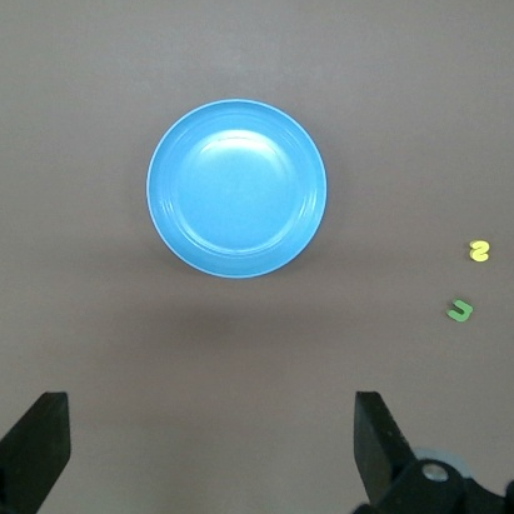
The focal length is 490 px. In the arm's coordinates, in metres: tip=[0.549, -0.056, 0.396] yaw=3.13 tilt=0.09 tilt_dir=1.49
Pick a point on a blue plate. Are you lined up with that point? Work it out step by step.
Blue plate: pixel (235, 189)
Where the gripper would land: (237, 213)
Gap right in the image: about -0.001 m
Gap up in the image: about 0.027 m
Image right, in the arm's axes = (cos(yaw), sin(yaw)) = (cos(3.13), sin(3.13)) = (-1.000, 0.012)
Image up, in the arm's axes = (-sin(yaw), cos(yaw)) = (-0.012, -1.000)
Move = gap right * image right + gap up * image up = -0.001 * (-1.000, 0.012) + 0.027 * (-0.012, -1.000) = (0.001, -0.027) m
Goal = tip + move = (0.549, -0.056) + (0.001, -0.027) = (0.550, -0.083) m
Length of the move = sqrt(0.001^2 + (-0.027)^2) = 0.027 m
Lined up (within 0.02 m)? 0.027 >= 0.02, so no
